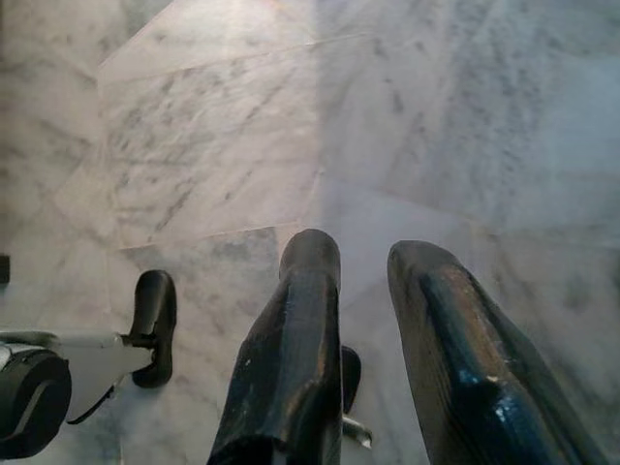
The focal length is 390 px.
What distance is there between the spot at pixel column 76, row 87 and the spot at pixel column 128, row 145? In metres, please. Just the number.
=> 0.162
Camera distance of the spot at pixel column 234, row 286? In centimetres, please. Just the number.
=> 66.5
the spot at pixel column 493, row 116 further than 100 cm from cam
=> Nope.
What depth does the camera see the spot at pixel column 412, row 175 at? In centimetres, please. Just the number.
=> 65.5
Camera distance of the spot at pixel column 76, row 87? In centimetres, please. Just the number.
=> 73.6
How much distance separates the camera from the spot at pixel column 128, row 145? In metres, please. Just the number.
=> 0.712
